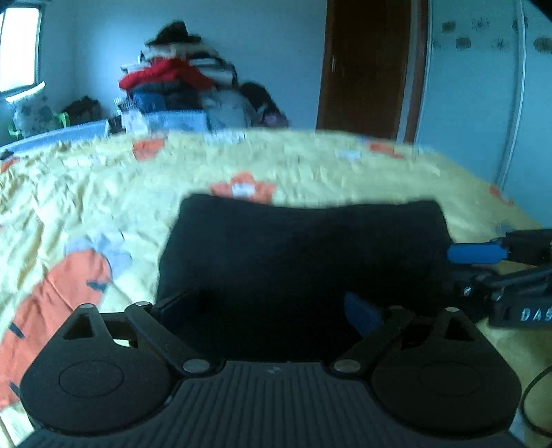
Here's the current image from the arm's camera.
Is it the case that the yellow bedspread at (103, 193) is closer to the camera than the surface at (337, 105)? Yes.
Depth reading at the brown door at (365, 69)? Tell me briefly. From the lens, the brown door at (365, 69) is about 199.4 cm away.
Is the surface at (84, 235) set back farther from the camera than the surface at (431, 135)? No.
Depth of the surface at (454, 110) from the viewer? Tell me briefly. From where the picture was taken, the surface at (454, 110) is about 93.9 cm away.
